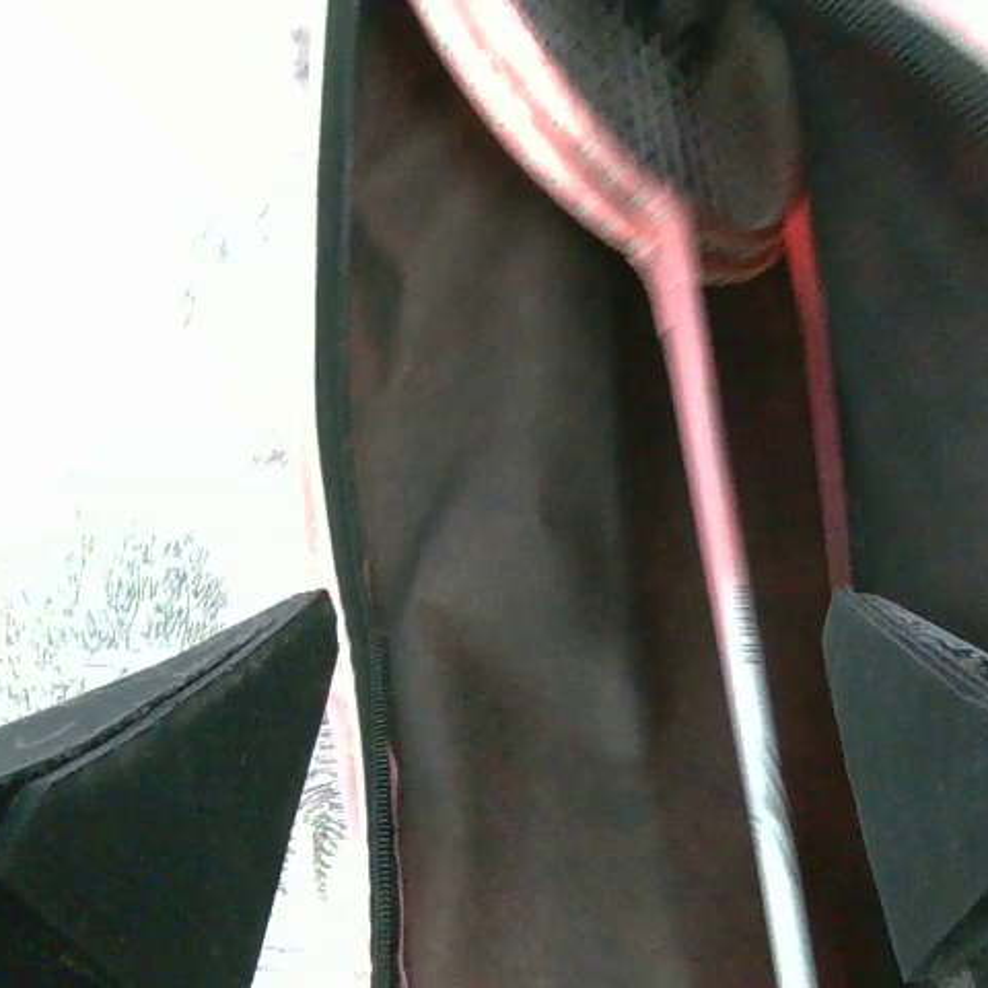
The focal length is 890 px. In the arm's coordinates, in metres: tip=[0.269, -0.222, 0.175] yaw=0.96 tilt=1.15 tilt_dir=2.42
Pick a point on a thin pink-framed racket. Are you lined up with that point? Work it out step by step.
Thin pink-framed racket: at (593, 103)
Going straight down, the gripper lands at: (461, 677)
Error right in the picture ≈ 0.013 m
Error up in the picture ≈ 0.136 m
Picture right, in the arm's axes = (cos(yaw), sin(yaw)) = (cos(0.96), sin(0.96)) = (0.574, 0.819)
Picture up, in the arm's axes = (-sin(yaw), cos(yaw)) = (-0.819, 0.574)
Move = error right * picture right + error up * picture up = 0.013 * (0.574, 0.819) + 0.136 * (-0.819, 0.574) = (-0.104, 0.089) m
Target = tip + move = (0.269, -0.222) + (-0.104, 0.089) = (0.165, -0.133) m
Length of the move = sqrt((-0.104)^2 + 0.089^2) = 0.137 m
Lined up (within 0.02 m)? 0.137 >= 0.02, so no
